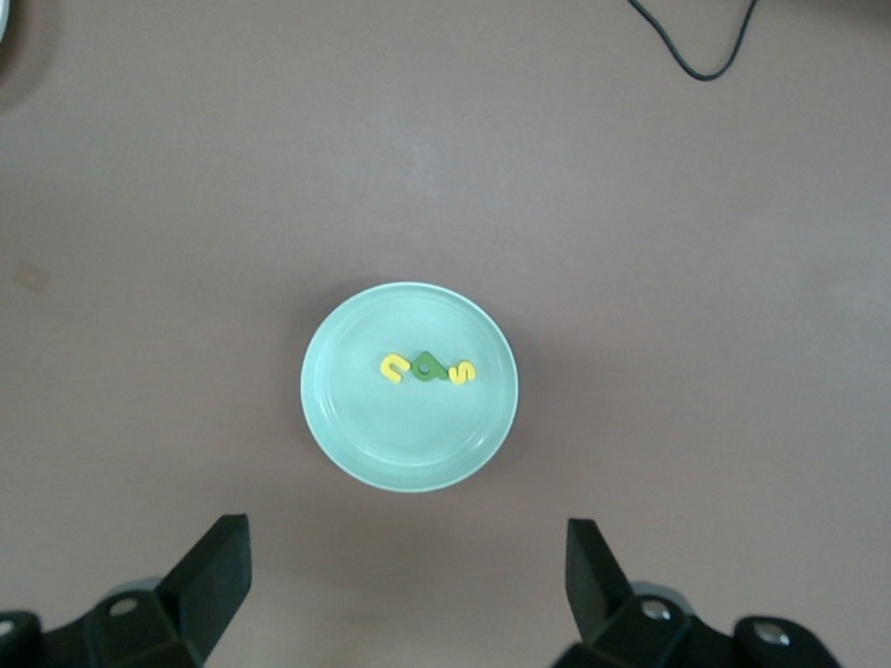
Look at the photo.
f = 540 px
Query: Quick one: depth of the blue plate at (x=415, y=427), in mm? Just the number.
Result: 517
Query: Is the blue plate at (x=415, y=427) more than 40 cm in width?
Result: no
